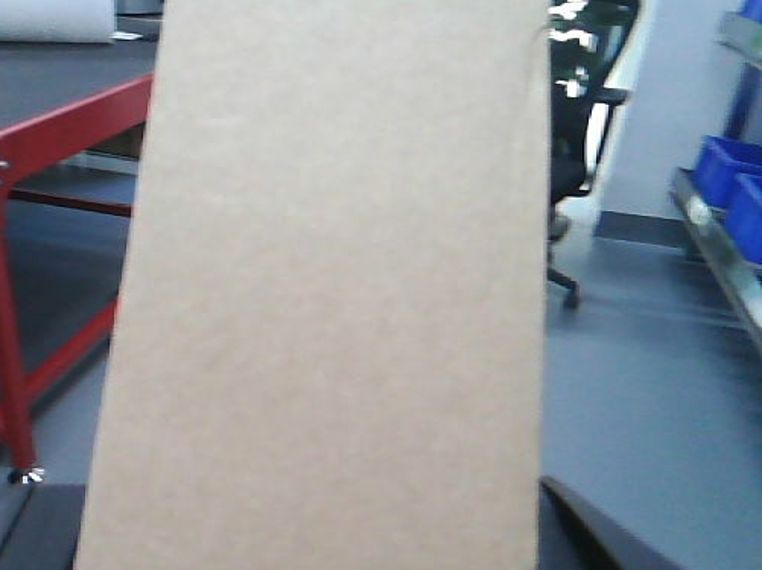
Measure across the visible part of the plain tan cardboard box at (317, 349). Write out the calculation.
Real size ≈ 4.7 cm
Edge pixels: (113, 343), (542, 356)
Size in pixels = √((542 − 113)² + (356 − 343)²) = 429 px
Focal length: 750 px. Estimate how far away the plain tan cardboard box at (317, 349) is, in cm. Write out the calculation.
Distance from the camera = focal length × real size ÷ size in pixels = 750 × 4.7 ÷ 429 = 8.2 cm
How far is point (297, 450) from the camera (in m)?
0.080
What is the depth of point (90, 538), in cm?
7.9
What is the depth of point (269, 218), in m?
0.084
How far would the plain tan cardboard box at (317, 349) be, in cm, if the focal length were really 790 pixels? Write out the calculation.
Distance from the camera = focal length × real size ÷ size in pixels = 790 × 4.7 ÷ 429 = 8.7 cm
